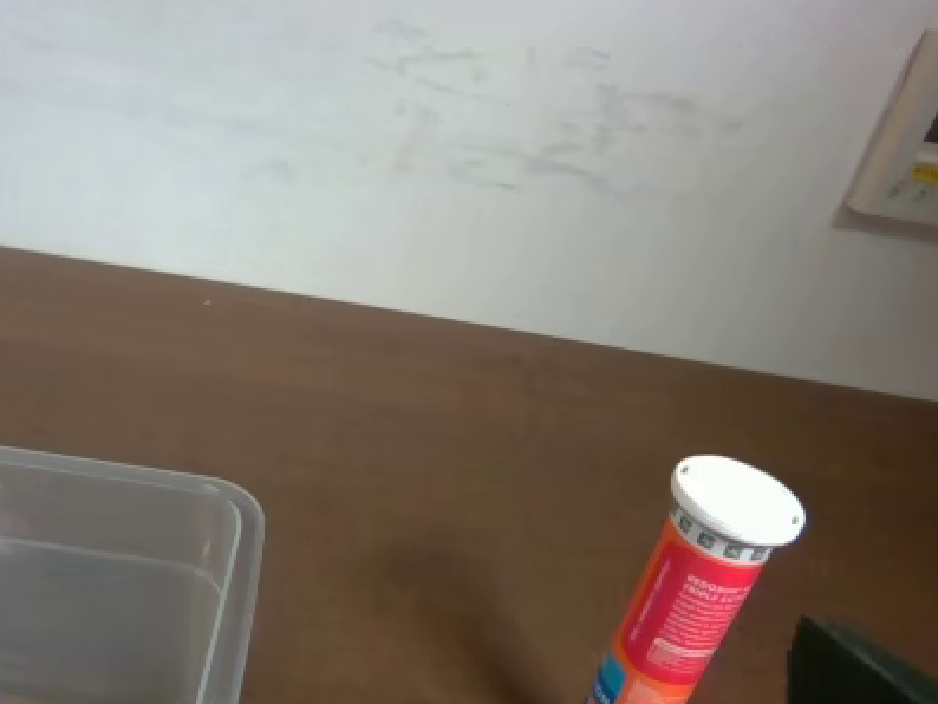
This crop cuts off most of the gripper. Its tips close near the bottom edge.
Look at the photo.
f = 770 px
Tell me the along-axis distance from the gripper's tips to the white cap. In m, please. Tell me briefly. Answer: 0.10 meters from the fingertips.
In which direction and by how much should the end effector translate sideways to align with the white cap? In m, please. Tell me briefly. Answer: Should be 0.10 meters right.
